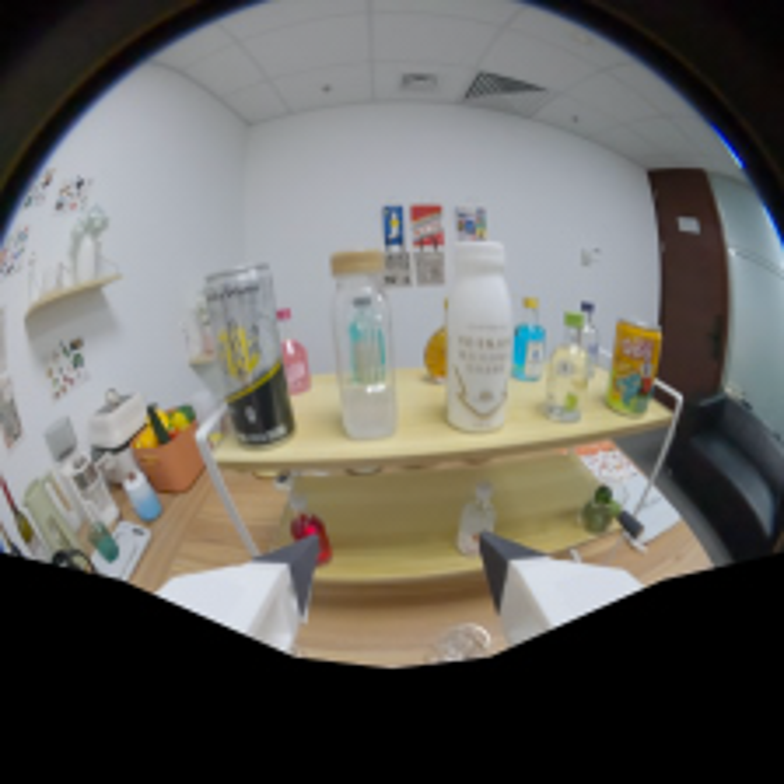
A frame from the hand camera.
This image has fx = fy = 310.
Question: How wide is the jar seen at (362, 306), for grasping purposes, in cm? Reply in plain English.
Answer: About 3.8 centimeters, judging by the image.

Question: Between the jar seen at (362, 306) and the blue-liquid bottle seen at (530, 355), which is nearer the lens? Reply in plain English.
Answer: Closer: the jar

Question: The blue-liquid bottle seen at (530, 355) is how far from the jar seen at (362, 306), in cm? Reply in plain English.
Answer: About 21.6 centimeters apart.

